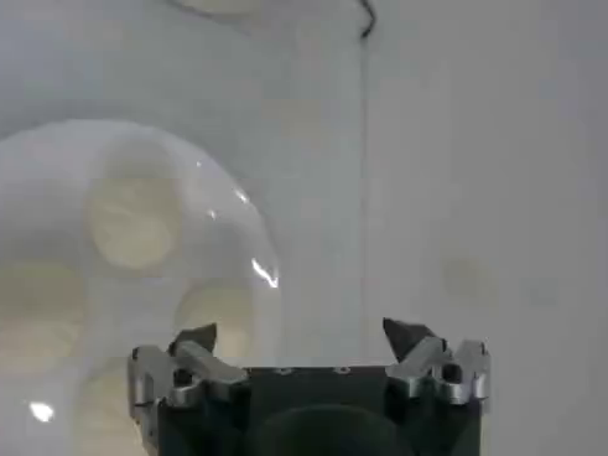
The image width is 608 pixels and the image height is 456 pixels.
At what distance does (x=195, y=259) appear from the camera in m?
0.381

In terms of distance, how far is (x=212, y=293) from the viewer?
0.392 m

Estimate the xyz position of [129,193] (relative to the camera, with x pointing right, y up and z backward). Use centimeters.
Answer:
(-14.9, 2.9, -33.7)

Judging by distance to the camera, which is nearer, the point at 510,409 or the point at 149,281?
the point at 149,281

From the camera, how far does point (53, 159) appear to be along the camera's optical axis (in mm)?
290

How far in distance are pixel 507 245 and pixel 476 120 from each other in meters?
0.152

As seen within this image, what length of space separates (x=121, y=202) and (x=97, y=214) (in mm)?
23

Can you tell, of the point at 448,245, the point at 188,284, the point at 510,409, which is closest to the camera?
the point at 188,284

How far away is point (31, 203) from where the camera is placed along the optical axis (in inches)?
11.15

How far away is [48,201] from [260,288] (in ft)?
0.705

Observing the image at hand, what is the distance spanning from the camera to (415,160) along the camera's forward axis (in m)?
0.536

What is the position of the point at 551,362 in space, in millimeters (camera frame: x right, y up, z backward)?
(245, -133, -407)

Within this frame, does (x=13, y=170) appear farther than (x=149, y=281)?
No

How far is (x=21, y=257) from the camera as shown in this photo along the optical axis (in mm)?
278

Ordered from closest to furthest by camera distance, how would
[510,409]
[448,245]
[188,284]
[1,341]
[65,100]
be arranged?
[1,341] < [65,100] < [188,284] < [510,409] < [448,245]

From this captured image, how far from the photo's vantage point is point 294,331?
47.5 cm

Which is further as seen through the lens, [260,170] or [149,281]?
[260,170]

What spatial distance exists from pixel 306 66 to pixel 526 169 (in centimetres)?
29.4

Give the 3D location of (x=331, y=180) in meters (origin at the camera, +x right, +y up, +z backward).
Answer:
(0.036, 0.064, -0.549)

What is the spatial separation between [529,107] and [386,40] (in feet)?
0.763

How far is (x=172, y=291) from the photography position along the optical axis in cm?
36.2

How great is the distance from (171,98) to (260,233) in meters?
0.158

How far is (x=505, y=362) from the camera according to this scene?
0.436 meters
